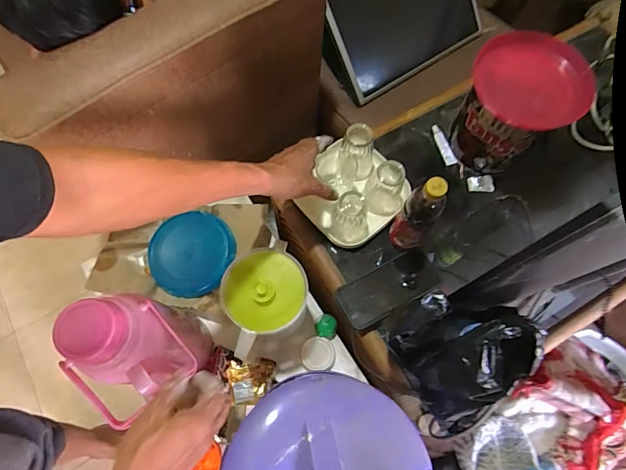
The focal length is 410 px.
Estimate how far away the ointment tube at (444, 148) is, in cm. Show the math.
Opposite edges: (432, 125), (453, 165)
True span ≈ 8.8 cm
Span in the image = √((453 − 432)² + (165 − 125)²) = 45 px
Depth = focal length × true span ÷ span in the image = 410 × 8.8 ÷ 45 = 80.2 cm
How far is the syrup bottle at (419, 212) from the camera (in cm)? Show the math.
Opposite edges: (444, 178), (397, 247)
True span ≈ 13.0 cm
Span in the image = √((444 − 397)² + (247 − 178)²) = 83 px
Depth = focal length × true span ÷ span in the image = 410 × 13.0 ÷ 83 = 64.2 cm
